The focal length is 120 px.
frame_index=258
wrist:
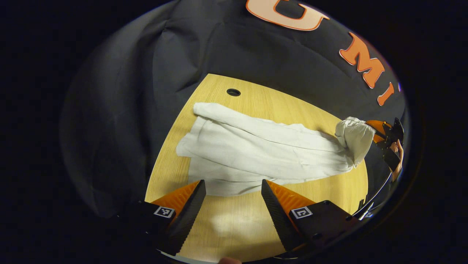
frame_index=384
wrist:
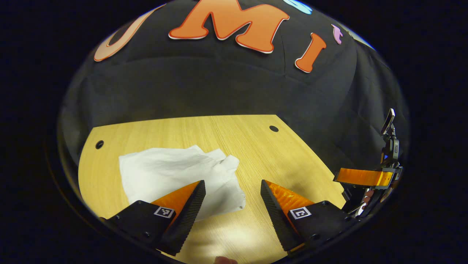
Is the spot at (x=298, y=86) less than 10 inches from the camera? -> no
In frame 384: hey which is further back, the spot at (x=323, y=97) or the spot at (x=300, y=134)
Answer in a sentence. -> Of the pair the spot at (x=323, y=97) and the spot at (x=300, y=134), the one farther out is the spot at (x=300, y=134).
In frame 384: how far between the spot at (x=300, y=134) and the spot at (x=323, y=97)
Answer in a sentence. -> The real-world distance between the spot at (x=300, y=134) and the spot at (x=323, y=97) is approximately 13 inches.
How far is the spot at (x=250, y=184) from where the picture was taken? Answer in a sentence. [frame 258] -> The spot at (x=250, y=184) has a depth from the camera of 9 inches.
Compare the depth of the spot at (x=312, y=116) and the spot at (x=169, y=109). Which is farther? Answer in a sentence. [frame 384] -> Between the spot at (x=312, y=116) and the spot at (x=169, y=109), the more distant from the lens is the spot at (x=312, y=116).
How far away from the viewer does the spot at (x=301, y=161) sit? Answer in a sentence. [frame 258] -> Measured from the camera, the spot at (x=301, y=161) is 12 inches away.
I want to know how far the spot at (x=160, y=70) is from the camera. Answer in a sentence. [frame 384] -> The z-distance from the camera to the spot at (x=160, y=70) is 10 inches.
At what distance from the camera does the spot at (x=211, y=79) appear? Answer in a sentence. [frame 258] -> The picture puts the spot at (x=211, y=79) at a depth of 19 inches.
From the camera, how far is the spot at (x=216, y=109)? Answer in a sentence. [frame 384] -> The camera sees the spot at (x=216, y=109) at a depth of 18 inches.
